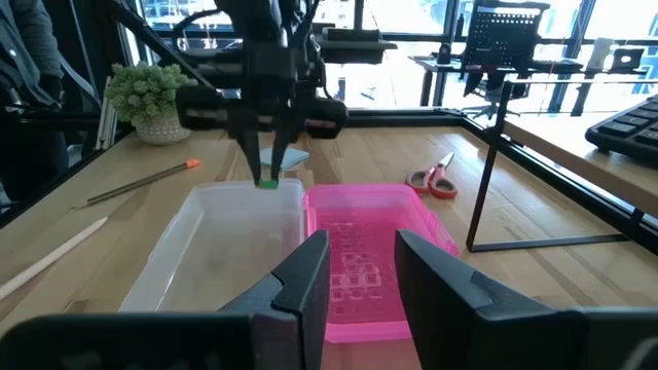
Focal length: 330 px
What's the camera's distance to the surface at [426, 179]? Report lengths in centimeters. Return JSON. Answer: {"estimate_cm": 50.2}
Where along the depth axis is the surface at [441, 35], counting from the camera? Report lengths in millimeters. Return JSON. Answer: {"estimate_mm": 2252}
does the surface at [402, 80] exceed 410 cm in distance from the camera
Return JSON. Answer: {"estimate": false}
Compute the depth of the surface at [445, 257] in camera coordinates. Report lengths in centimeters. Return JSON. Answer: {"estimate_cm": 8.2}
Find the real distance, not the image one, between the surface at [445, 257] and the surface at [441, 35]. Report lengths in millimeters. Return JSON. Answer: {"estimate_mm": 2505}
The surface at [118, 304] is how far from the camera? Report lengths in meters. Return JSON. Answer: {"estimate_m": 0.283}
